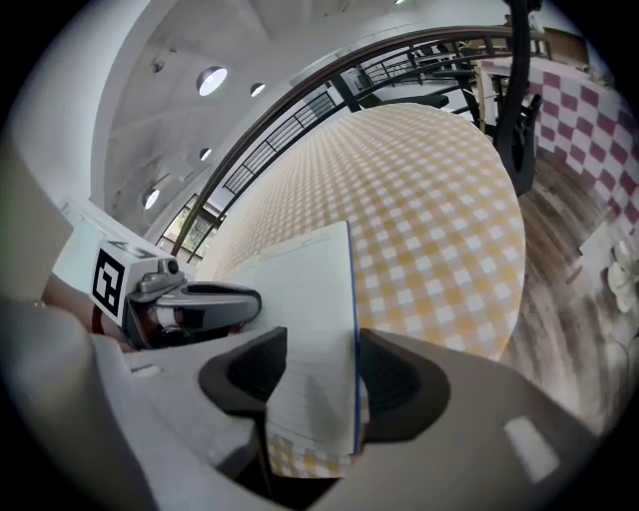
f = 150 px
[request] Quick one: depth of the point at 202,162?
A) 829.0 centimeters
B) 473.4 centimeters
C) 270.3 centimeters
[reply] B
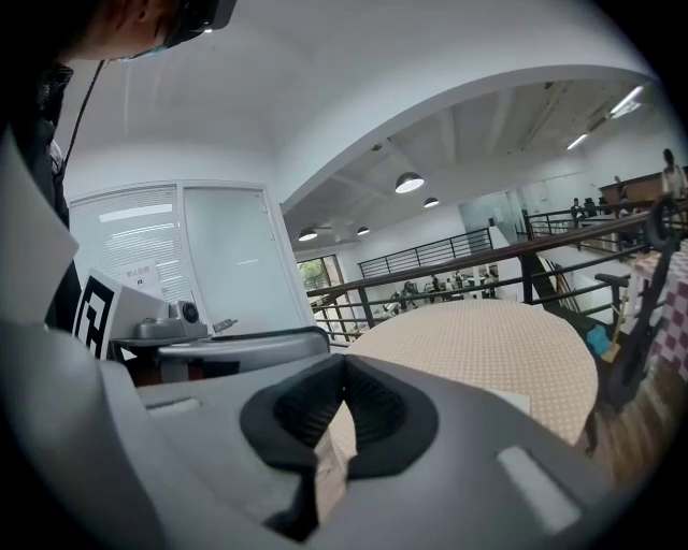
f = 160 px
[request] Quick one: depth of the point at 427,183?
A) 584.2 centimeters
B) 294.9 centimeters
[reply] A
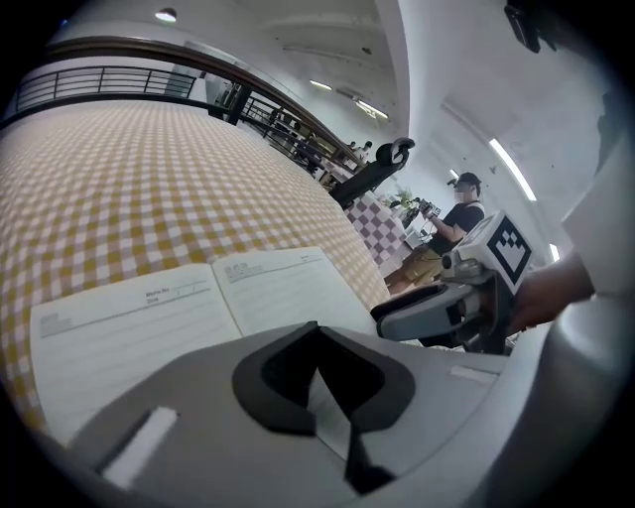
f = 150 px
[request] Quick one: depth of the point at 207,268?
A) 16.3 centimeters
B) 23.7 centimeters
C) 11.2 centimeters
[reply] C
